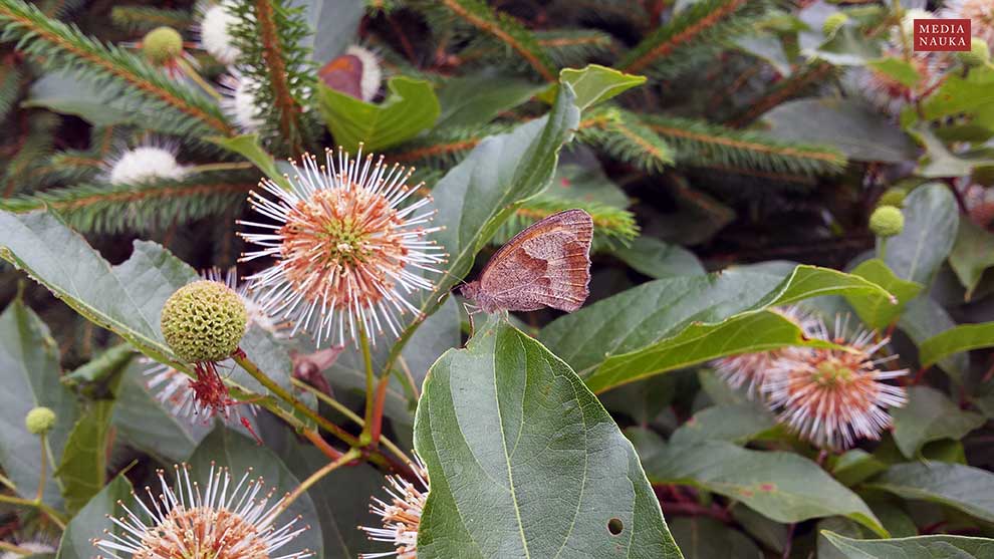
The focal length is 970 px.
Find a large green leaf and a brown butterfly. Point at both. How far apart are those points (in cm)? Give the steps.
Large green leaf: at (690, 323), depth ≈ 18.2 cm
Brown butterfly: at (538, 267), depth ≈ 17.1 cm
Offset in the image plane ≈ 3.1 cm
Depth offset = 18.2 − 17.1 = 1.1 cm
Distance = √(offset in the image plane² + depth offset²) = √(3.1² + 1.1²) = 3.3 cm
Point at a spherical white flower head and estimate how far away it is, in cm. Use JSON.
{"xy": [342, 246], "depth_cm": 17.5}
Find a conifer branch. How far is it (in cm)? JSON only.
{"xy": [742, 147], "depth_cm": 24.9}
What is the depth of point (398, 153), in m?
0.241
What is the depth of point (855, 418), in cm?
21.7
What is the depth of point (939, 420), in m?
0.218
